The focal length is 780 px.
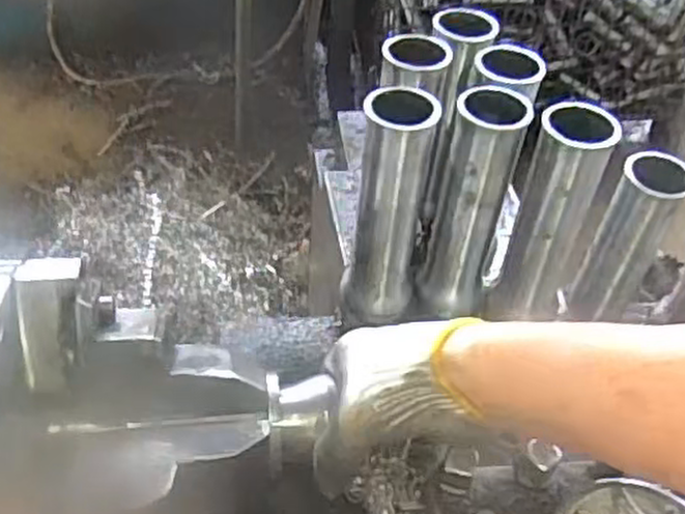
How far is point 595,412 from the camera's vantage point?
0.34 m

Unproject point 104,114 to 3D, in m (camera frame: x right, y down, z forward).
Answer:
(-0.698, -0.418, 2.251)

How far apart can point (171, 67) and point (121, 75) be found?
0.18 metres

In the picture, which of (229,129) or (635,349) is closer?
(635,349)

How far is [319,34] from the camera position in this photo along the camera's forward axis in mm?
2261

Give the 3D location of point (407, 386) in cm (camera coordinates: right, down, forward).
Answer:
(3.2, 6.4, 39.1)

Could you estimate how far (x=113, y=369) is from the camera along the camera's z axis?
17.32 inches

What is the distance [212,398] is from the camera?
445 millimetres

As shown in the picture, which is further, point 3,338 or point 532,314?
point 532,314

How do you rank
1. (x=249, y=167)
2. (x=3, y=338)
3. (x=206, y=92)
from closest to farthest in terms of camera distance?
1. (x=3, y=338)
2. (x=249, y=167)
3. (x=206, y=92)

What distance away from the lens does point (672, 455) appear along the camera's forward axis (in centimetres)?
31.5

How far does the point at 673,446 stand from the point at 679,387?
24 millimetres

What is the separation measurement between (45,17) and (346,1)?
90.7cm

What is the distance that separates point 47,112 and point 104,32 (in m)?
0.31

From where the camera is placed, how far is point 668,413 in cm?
31.3

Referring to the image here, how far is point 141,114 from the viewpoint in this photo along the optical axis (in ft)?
7.41

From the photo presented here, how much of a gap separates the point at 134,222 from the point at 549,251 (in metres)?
0.79

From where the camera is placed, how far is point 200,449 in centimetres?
43.5

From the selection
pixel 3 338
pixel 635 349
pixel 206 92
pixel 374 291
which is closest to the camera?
pixel 635 349

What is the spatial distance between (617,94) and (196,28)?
1.25 meters

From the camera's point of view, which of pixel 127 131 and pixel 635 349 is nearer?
pixel 635 349

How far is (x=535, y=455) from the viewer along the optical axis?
40.5 centimetres

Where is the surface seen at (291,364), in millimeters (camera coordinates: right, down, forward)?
(-44, 92, 670)
